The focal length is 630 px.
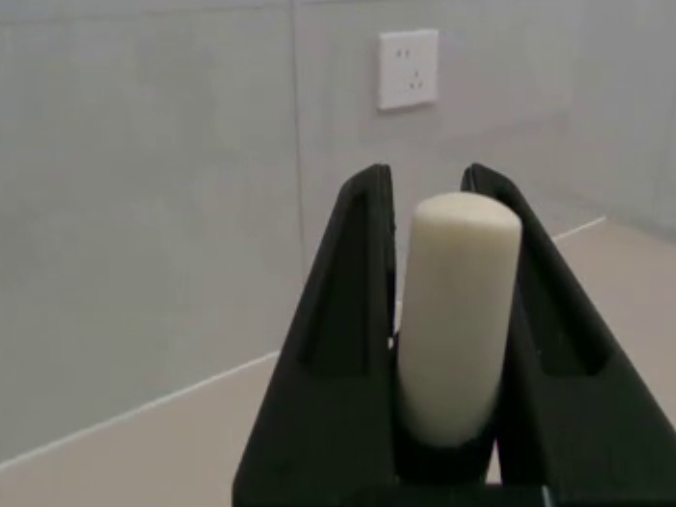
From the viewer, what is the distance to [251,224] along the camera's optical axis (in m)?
0.65

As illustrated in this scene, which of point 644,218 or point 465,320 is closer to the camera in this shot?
point 465,320

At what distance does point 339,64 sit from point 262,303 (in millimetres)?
269

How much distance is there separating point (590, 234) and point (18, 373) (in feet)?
2.71

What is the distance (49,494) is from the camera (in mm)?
568

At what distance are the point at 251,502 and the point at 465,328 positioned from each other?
0.100 feet

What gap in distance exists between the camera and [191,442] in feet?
2.02

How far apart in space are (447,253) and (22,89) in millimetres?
506

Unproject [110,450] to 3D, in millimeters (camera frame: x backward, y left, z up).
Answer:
(-610, 213, -184)

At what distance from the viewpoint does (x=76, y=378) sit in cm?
60.7

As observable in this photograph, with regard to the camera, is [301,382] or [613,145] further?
[613,145]

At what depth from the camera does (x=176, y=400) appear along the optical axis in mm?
669

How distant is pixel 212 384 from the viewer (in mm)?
689

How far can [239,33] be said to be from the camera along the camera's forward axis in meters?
0.57

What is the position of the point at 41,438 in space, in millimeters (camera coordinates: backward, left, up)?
(-610, 276, -172)

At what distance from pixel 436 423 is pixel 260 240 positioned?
59.4 cm

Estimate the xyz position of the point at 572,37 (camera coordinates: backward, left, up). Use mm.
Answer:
(-830, -322, 297)

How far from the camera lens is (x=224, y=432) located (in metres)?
0.62

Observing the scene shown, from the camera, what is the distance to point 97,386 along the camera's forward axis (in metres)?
0.62

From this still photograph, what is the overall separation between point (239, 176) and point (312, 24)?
165 millimetres

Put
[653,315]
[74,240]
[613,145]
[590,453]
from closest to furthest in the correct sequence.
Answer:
[590,453] < [74,240] < [653,315] < [613,145]

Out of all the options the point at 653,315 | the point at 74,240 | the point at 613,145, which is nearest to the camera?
the point at 74,240

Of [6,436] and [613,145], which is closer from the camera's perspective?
[6,436]
